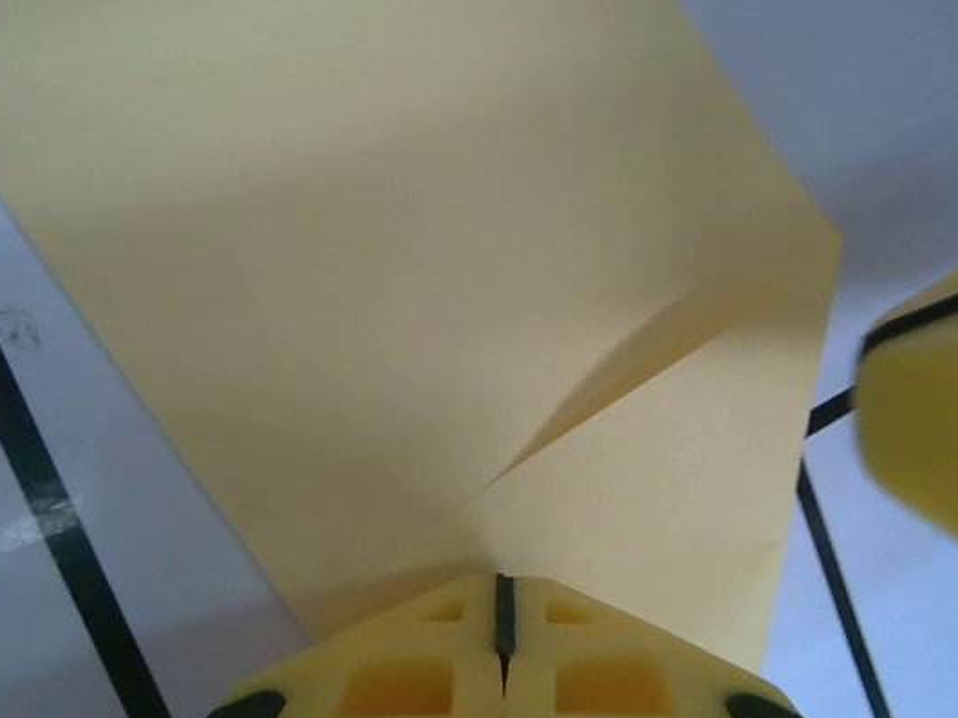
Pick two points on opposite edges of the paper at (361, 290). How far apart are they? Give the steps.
True size ≈ 11.5 cm
Edges: (67, 290), (828, 290)
Size in pixels = 828 - 67 = 761 px
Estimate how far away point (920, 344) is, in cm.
6.9
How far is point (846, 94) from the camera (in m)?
0.128
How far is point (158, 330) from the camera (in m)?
0.085
